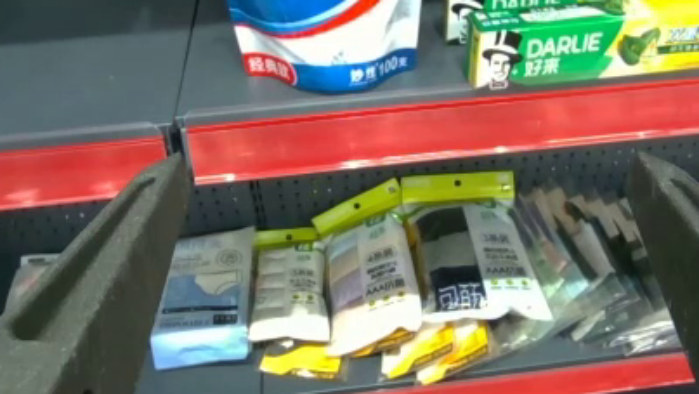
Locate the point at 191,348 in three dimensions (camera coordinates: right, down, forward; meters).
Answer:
(-0.191, 0.183, 0.706)

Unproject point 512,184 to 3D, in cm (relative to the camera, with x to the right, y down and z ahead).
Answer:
(22.5, -1.7, 80.0)

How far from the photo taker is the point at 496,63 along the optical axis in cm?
38.3

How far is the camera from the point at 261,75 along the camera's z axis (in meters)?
0.42

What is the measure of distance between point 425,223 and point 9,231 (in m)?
0.57

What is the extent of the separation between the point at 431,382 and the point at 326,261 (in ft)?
0.68

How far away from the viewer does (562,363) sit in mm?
718

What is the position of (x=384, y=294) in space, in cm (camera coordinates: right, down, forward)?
(4.1, 11.7, 70.1)

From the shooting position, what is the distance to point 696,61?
1.366 feet

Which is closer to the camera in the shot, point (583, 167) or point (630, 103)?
point (630, 103)

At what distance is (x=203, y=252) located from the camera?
0.78 meters

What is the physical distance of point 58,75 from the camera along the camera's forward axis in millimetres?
444

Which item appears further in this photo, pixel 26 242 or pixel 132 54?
pixel 26 242

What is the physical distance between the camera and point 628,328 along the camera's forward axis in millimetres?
735

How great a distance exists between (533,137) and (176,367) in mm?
526

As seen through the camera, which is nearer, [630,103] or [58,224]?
[630,103]

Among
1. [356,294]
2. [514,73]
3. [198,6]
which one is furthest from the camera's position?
[356,294]

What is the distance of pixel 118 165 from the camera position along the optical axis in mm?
386

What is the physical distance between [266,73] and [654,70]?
281 millimetres

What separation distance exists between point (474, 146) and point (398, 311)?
0.33 metres

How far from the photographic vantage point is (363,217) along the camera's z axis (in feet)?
2.57

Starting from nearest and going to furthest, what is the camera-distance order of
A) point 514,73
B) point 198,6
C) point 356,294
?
point 514,73
point 198,6
point 356,294

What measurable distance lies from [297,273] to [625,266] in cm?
44.1
